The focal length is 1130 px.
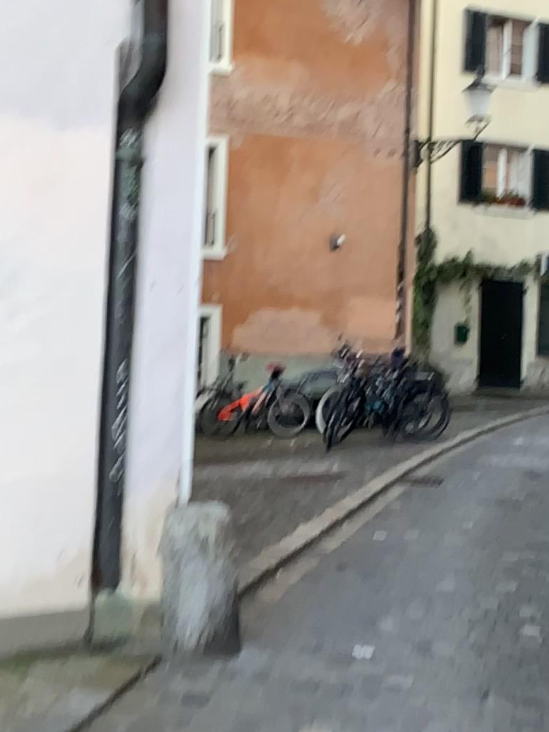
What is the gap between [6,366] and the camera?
3.96m

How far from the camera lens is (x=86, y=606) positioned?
4142mm

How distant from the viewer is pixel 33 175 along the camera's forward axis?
401cm

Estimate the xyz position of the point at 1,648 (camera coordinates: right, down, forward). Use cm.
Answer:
(-93, 97, 394)

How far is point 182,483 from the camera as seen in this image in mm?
4380

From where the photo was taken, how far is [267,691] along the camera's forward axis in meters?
3.93

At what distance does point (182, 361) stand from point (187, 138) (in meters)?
0.85

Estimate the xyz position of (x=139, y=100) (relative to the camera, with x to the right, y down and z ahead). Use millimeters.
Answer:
(-503, -988, 4241)

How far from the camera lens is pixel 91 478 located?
13.7 ft

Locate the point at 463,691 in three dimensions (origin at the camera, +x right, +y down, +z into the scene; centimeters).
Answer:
(67, 116, 403)

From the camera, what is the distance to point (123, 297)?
167 inches

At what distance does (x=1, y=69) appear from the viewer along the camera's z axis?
3940 mm

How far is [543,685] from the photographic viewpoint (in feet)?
13.5
